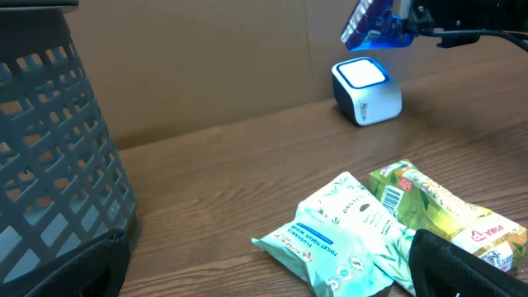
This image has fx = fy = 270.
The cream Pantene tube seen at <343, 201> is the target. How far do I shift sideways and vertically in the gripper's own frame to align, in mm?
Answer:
Right by 86 millimetres, down by 108 millimetres.
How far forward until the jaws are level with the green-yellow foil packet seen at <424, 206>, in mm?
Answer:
130 millimetres.
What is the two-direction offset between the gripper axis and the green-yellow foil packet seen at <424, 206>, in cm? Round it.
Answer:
Right by 15 centimetres, down by 9 centimetres.
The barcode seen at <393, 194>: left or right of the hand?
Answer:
Right.
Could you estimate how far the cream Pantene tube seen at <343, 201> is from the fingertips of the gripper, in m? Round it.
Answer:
0.22 metres.
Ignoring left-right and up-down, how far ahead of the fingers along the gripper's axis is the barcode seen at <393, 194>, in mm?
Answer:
165 millimetres.
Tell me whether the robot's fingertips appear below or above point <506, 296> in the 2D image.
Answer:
Above.
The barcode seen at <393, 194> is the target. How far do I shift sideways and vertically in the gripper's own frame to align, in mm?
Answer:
Right by 138 millimetres, down by 97 millimetres.
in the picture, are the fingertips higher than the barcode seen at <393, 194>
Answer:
No.
